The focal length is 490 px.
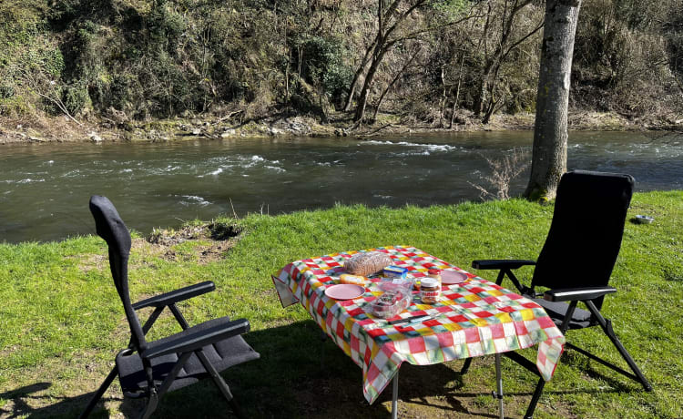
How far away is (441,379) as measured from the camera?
3578 millimetres

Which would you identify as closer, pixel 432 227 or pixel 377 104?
pixel 432 227

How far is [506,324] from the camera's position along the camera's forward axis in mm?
2494

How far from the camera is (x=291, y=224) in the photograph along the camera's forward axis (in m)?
7.42

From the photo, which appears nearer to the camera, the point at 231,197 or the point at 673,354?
the point at 673,354

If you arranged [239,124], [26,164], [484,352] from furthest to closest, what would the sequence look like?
[239,124] > [26,164] > [484,352]

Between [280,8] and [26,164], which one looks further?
[280,8]

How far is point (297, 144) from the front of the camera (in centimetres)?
2031

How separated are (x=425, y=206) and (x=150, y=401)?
28.8ft

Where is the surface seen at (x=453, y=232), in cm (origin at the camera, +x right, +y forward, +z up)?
(162, 705, -33)

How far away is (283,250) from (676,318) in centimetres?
432

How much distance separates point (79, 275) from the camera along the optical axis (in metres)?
5.62

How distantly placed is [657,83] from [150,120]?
83.6ft

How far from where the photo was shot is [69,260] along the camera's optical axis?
6070mm

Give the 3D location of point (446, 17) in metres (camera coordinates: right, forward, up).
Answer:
(5.59, 26.05, 10.19)

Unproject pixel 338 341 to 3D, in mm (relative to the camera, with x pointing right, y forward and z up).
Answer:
(-17, 2676, -718)

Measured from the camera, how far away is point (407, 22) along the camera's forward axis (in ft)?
80.9

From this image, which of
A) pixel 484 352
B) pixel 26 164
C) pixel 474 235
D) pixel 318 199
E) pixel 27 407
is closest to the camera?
pixel 484 352

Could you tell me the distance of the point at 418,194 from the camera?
1200 centimetres

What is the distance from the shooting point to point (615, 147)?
61.6 feet

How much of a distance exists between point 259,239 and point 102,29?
21.5 metres

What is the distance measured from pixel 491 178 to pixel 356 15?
18.6 m

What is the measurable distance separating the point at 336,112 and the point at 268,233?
62.6 ft
